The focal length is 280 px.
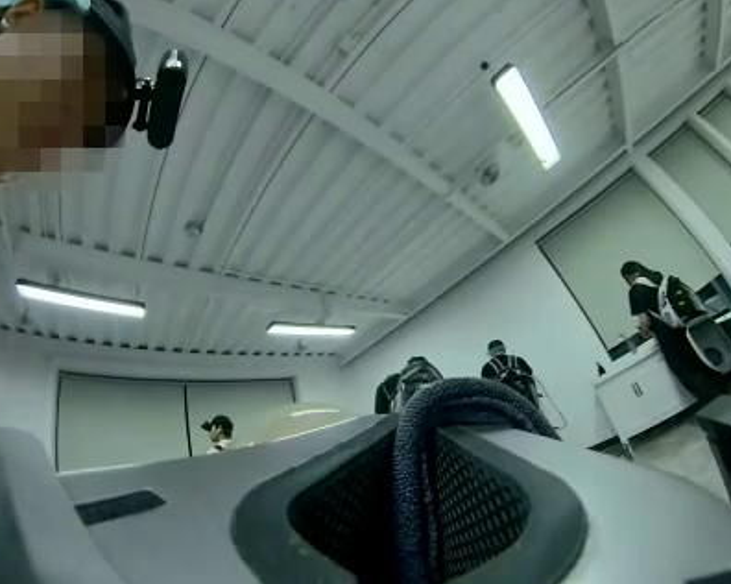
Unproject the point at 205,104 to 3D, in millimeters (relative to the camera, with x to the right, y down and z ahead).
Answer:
(-1007, -1102, 1415)

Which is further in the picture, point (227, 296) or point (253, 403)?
point (253, 403)

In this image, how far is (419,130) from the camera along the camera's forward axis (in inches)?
75.99

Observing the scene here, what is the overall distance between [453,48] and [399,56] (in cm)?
38.1

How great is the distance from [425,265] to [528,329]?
1590 mm

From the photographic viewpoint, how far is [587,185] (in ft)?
8.893

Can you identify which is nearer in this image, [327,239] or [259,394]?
[327,239]

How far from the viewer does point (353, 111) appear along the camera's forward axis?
64.66 inches

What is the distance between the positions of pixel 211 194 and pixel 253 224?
0.450 meters

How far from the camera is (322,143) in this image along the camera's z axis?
6.127 ft

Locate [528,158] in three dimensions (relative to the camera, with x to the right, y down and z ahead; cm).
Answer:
(166.1, -140.4, 238.7)

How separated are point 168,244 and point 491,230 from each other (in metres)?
3.269

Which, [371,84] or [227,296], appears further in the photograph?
[227,296]

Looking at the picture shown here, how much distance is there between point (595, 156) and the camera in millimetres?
2451

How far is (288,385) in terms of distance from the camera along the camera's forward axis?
4.877 metres

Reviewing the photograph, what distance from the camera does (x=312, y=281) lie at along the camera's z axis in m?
3.274

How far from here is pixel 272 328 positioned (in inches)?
123.07

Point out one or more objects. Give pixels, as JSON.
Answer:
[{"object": "cloth", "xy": [418, 453]}]
